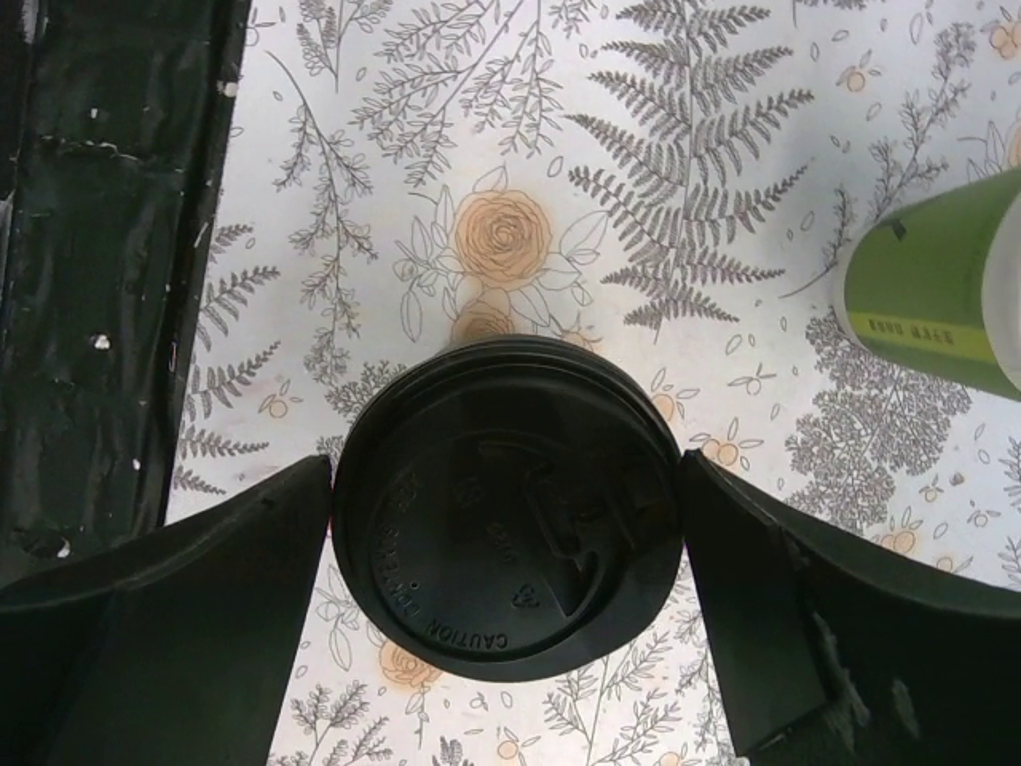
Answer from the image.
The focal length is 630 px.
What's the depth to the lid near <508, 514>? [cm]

about 14.7 centimeters

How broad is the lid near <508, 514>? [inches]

about 3.2 inches

